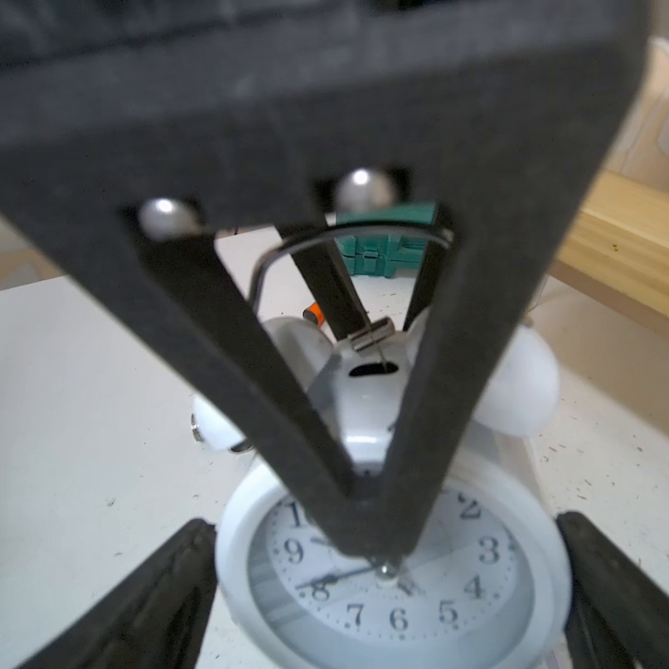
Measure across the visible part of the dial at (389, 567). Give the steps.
True span ~ 5.9 cm
Edges: (276, 572), (514, 563)
Span in the image = sqrt((514 - 276)**2 + (572 - 563)**2) = 238 px
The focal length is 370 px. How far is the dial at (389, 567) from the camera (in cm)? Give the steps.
Depth = focal length * true span / span in the image = 370 * 5.9 / 238 = 9.2 cm
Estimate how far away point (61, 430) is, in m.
0.275
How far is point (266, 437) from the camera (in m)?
0.064
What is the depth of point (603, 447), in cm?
32.2
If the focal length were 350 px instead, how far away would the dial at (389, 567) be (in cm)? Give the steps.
Depth = focal length * true span / span in the image = 350 * 5.9 / 238 = 8.7 cm
